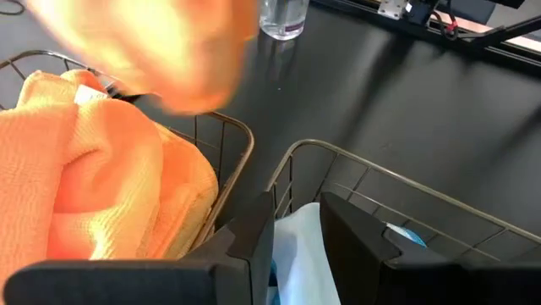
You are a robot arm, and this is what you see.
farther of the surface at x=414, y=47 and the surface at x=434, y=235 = The surface at x=414, y=47.
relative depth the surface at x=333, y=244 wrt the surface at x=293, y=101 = -33.9 cm.
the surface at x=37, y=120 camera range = 12.7 cm.
